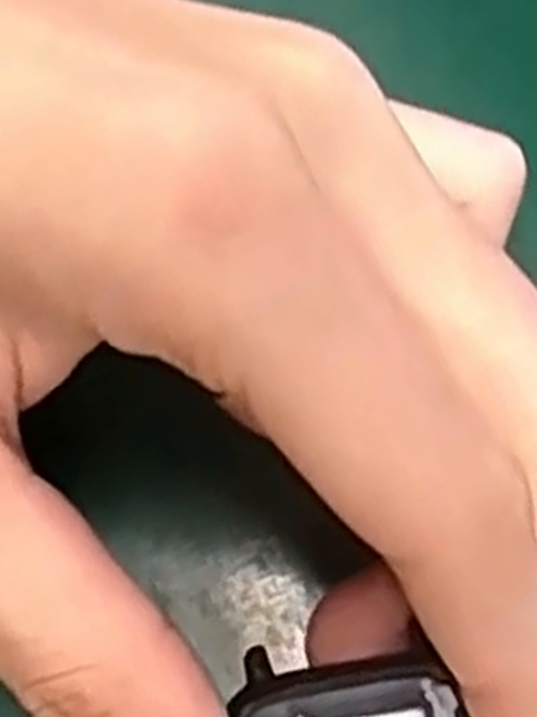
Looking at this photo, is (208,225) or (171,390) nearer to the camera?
(208,225)

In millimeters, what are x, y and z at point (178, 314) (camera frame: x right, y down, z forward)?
(-9, -4, 119)

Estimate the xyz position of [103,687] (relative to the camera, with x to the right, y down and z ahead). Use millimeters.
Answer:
(-19, 38, 138)

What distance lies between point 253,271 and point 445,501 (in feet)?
0.112

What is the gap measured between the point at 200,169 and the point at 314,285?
0.016 m

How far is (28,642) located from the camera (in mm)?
138

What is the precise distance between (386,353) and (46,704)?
5.8cm

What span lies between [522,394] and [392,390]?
0.024 metres

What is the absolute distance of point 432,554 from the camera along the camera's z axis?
0.432ft

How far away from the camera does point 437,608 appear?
0.444 ft

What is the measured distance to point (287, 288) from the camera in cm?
11.8

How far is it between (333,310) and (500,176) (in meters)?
0.063

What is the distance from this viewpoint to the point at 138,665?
138 mm

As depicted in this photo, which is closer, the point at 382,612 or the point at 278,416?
the point at 278,416

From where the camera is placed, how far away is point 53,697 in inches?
5.49

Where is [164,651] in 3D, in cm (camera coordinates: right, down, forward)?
(-1.2, 3.4, 14.0)

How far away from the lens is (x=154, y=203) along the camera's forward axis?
117 millimetres

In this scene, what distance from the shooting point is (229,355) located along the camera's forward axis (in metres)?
0.121

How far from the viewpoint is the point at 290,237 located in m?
0.118

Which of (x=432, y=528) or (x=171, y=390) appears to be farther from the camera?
(x=171, y=390)

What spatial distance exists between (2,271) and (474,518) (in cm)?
5.8
